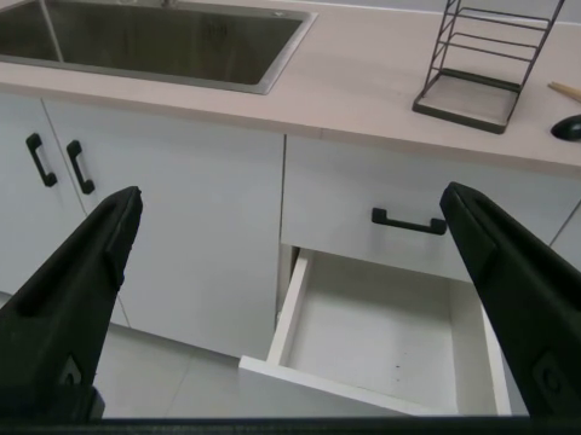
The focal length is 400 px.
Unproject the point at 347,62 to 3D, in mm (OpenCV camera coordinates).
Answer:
(93, -255, 667)

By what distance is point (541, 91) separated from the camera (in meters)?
0.612

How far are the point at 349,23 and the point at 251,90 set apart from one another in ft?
1.244

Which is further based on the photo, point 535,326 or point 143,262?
point 143,262

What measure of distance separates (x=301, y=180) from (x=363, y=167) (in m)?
0.088

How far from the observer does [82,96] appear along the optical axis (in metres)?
0.541

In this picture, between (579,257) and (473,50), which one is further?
(473,50)

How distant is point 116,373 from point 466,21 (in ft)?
3.848

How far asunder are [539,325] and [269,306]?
2.307 ft

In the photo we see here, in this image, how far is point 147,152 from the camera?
0.597 meters

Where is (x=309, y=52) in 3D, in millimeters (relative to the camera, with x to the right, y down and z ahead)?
(31, -285, 696)

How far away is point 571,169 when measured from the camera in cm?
46.5

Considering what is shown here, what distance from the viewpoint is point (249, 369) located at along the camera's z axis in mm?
506

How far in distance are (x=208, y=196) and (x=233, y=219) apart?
5.5 centimetres

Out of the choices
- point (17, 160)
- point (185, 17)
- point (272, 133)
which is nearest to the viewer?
point (272, 133)

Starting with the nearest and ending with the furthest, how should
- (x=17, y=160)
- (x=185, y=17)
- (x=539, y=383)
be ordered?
(x=539, y=383)
(x=17, y=160)
(x=185, y=17)

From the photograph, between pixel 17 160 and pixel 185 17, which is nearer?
pixel 17 160

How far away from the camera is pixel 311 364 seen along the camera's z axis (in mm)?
688

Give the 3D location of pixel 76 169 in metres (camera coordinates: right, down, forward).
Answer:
(-0.345, -0.077, 0.622)

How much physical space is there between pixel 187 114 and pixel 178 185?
139 mm

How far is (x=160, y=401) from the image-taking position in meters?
0.940

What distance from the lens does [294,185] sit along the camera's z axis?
22.67 inches

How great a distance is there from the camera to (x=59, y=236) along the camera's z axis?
78.7 centimetres
